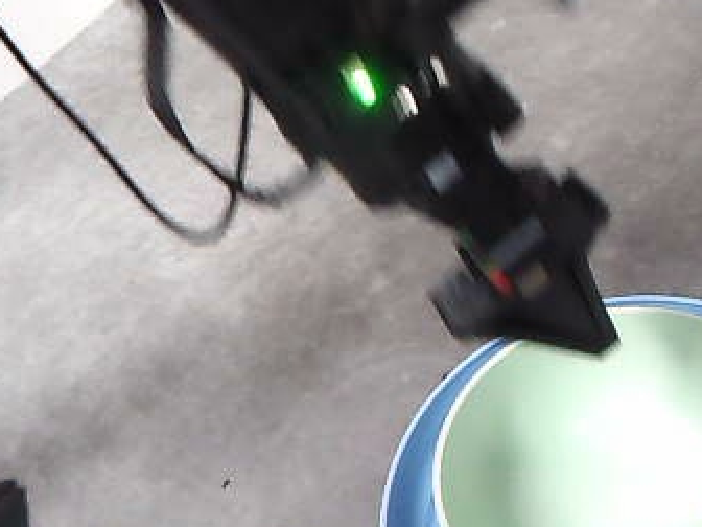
depth of the spot at (x=36, y=262)
Answer:
65.8 cm
i need the depth for the spot at (x=673, y=134)
Answer:
51.6 cm
Not the pixel distance, the real one: how far is the spot at (x=36, y=262) from the spot at (x=40, y=375)?
Answer:
11.0 cm
